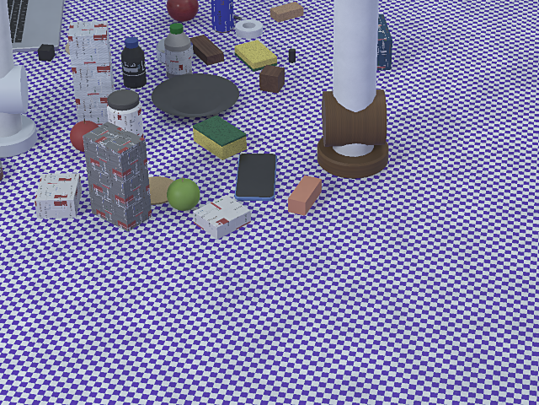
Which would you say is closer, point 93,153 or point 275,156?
point 93,153

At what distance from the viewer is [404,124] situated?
2.57 meters

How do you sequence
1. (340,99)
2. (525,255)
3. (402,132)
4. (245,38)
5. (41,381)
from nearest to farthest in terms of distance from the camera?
1. (41,381)
2. (525,255)
3. (340,99)
4. (402,132)
5. (245,38)

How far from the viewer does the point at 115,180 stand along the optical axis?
2.21 metres

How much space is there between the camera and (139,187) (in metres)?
2.24

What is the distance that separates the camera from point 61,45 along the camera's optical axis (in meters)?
2.89

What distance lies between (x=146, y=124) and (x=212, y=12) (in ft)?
1.49

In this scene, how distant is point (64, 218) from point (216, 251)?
0.31 metres

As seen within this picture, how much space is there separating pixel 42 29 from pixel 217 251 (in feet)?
3.26

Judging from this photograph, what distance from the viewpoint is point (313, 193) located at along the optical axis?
232.0cm

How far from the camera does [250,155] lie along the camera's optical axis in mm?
2461

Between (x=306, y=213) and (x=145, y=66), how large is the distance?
2.052ft

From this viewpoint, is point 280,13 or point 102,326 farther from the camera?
point 280,13

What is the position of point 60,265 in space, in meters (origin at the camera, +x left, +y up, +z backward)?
(0.376, -0.113, -2.184)

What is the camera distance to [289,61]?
2.80 m

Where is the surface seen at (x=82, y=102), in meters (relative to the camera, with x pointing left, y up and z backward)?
(0.391, 0.209, -2.543)

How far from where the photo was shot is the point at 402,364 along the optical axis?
6.414 feet

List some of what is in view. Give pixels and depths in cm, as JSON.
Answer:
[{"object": "block", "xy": [46, 52], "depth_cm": 281.0}, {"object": "bottle", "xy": [178, 51], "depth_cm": 269.9}]
